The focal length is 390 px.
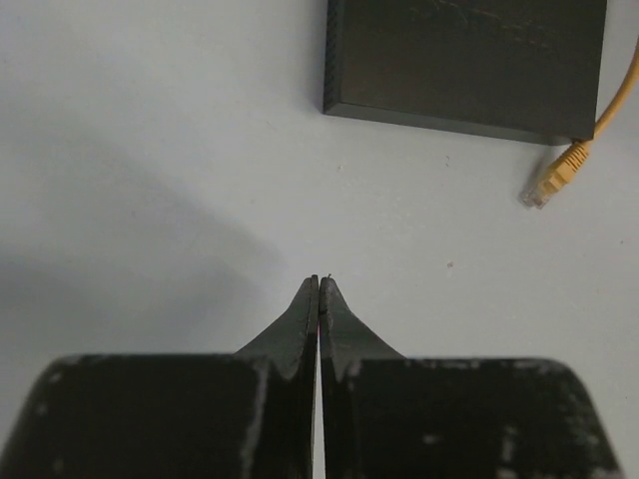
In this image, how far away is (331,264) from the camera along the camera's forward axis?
0.672 ft

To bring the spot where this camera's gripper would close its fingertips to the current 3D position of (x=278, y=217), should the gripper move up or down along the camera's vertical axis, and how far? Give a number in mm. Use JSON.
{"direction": "up", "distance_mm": 30}

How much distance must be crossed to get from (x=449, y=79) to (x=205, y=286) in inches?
6.20

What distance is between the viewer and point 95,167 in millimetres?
166

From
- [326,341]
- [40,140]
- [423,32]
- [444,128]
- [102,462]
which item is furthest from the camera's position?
[444,128]

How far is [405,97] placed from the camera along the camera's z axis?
0.19 meters

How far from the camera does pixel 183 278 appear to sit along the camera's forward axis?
0.594 feet

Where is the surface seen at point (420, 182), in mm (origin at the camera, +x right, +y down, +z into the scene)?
(55, -34, 219)

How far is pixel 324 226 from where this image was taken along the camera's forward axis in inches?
7.96

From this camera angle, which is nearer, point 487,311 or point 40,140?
point 40,140

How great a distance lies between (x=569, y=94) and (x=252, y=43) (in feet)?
0.59

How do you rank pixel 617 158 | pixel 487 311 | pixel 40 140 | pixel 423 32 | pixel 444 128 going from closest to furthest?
pixel 40 140 < pixel 423 32 < pixel 444 128 < pixel 487 311 < pixel 617 158

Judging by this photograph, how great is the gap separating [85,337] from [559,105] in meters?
0.27

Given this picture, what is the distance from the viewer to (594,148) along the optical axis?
261 millimetres

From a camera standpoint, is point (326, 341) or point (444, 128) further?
point (444, 128)

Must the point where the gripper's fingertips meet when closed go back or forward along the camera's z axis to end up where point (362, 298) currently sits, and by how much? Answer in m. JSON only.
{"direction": "forward", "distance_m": 0.063}

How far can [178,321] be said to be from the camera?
182mm

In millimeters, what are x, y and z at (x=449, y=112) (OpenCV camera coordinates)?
(63, -65, 194)

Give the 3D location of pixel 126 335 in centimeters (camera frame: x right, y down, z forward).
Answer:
(-8.9, 4.2, 17.4)

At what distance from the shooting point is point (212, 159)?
182 mm

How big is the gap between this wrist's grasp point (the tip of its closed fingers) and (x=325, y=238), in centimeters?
5.7

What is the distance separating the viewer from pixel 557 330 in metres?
0.26

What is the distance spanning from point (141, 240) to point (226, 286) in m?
0.04

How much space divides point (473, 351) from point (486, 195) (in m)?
0.10

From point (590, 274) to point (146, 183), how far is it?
285mm

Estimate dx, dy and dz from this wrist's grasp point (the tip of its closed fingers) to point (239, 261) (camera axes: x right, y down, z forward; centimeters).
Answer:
(-3.9, -0.8, 4.0)

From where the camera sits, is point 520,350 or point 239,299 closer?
point 239,299
